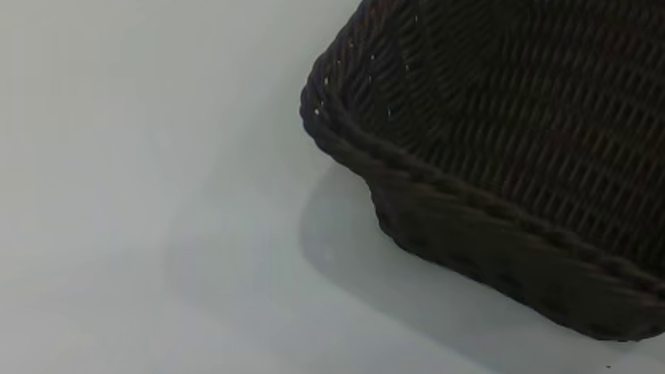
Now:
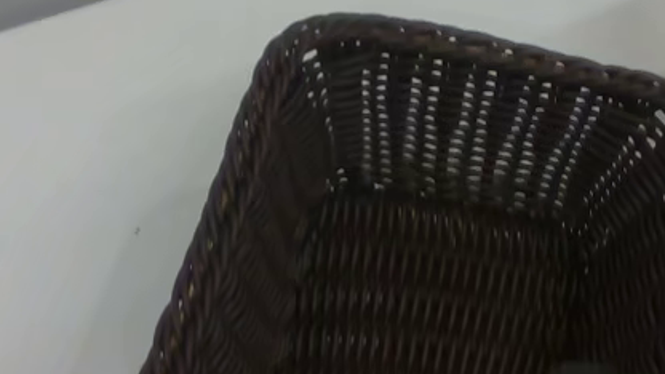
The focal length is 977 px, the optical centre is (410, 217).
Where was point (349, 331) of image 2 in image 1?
[574, 21]
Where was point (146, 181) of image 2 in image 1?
out of view
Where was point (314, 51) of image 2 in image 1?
out of view
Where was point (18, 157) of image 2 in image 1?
out of view
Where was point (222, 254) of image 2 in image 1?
out of view
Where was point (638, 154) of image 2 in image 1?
out of view
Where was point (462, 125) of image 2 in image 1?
out of view
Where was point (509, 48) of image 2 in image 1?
out of view
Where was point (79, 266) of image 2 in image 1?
out of view
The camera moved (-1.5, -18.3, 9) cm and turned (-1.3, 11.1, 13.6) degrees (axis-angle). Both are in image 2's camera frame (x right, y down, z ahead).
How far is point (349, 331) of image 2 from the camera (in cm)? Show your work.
In image 1: (574, 21)
Lens distortion: small
Corrected for the turn = (574, 21) rotated by (1.3, -11.1, -13.6) degrees = (332, -11)
Shift in y = -11 - 331 = -342 px
Pixels from centre = -11 - 217 = -228 px
Depth = (focal length × move down - pixels from centre × move ahead) / shift = (977 × (-18.3) - (-228) × 9) / (-342) = (-17879.1 - (-2052)) / (-342) = -15827.1 / (-342) = 46.3 cm
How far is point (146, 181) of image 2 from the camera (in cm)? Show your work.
In image 1: out of view, so can't triangulate
Depth ≈ 52.3 cm
